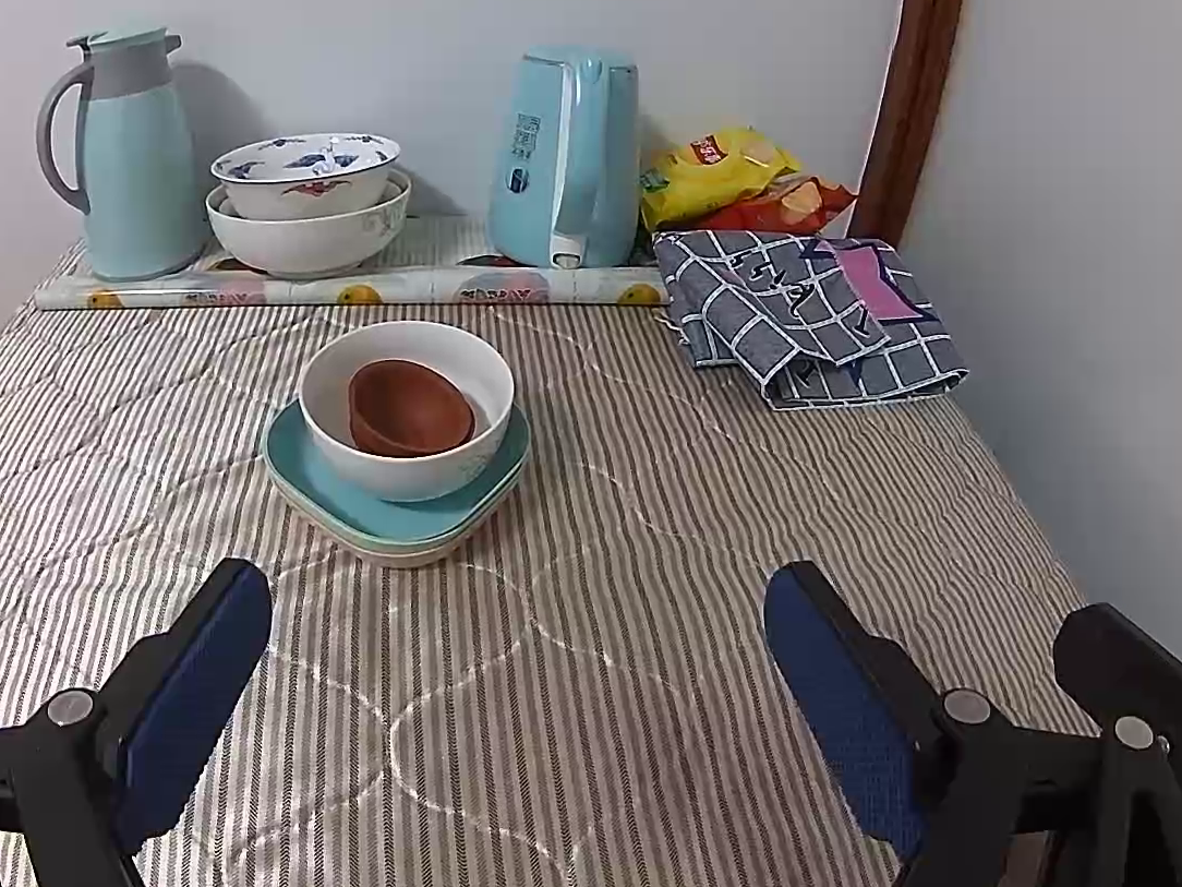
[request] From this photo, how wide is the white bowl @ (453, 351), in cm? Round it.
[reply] Roughly 12cm.
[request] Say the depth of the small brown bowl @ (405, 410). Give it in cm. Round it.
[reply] Roughly 39cm.
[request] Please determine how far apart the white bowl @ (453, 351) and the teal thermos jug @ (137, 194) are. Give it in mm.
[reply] Roughly 369mm.
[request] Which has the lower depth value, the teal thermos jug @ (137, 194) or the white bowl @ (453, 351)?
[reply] The white bowl.
